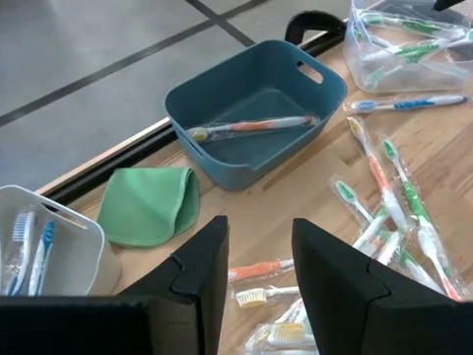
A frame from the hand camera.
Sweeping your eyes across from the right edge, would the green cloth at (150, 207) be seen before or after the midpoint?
after
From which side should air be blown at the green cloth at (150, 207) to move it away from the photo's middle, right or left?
right
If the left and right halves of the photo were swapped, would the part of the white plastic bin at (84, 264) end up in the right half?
yes
